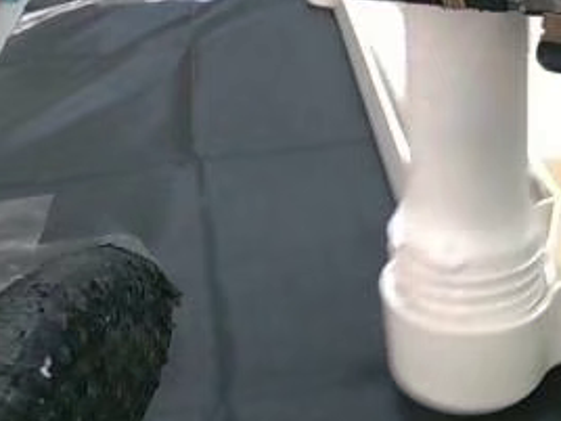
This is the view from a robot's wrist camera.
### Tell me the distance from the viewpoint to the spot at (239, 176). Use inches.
Looks like 16.2 in.

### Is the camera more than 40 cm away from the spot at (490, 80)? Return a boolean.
False

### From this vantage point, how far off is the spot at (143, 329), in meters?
The depth is 0.094 m.

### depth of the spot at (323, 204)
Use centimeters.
Estimated at 37.9 cm.

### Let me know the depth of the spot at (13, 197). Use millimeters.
Around 416 mm.

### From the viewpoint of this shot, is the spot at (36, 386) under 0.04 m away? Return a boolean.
False

